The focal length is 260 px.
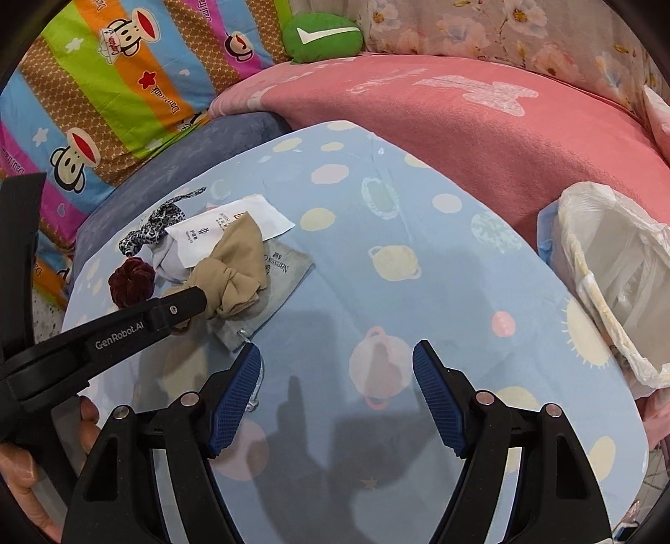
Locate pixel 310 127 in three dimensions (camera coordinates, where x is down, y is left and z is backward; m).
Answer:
(-0.282, 0.049, -0.416)

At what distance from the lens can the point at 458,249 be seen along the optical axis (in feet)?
0.622

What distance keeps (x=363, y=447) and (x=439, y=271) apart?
13.1 cm

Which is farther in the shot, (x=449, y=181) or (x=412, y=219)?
(x=449, y=181)

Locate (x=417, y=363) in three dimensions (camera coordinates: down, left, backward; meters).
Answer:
(0.038, -0.037, -0.112)

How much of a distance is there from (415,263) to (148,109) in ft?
3.188

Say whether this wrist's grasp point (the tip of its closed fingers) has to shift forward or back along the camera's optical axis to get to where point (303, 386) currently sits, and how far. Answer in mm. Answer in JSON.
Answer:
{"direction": "forward", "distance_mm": 25}

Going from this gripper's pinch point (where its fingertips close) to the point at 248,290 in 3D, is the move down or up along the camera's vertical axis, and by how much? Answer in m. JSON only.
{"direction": "up", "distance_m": 0.031}

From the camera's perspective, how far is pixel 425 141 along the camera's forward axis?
0.357 meters

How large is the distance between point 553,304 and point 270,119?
74.0cm

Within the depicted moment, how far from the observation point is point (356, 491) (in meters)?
0.110

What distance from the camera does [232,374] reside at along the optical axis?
0.293ft

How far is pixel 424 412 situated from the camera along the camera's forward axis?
13.0 centimetres

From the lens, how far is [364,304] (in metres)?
0.180

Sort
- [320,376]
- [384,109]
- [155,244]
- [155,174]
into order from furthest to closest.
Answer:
[155,174] > [384,109] > [155,244] > [320,376]

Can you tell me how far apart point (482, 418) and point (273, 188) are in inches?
11.98

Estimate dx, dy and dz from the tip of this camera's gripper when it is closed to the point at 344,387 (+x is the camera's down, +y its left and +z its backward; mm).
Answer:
(28, -4, -20)

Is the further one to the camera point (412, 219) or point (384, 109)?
point (384, 109)

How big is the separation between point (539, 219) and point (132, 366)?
1.453ft

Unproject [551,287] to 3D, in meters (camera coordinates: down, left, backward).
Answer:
(0.004, -0.167, -0.151)

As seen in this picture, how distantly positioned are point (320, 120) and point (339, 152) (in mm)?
256

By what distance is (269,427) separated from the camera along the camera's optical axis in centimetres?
14.2

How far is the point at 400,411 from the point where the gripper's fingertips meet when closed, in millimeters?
53

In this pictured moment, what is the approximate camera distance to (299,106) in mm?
500

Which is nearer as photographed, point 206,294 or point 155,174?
point 206,294

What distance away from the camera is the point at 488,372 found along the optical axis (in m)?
0.132

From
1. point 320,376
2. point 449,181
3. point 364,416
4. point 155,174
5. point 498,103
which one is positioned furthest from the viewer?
point 155,174
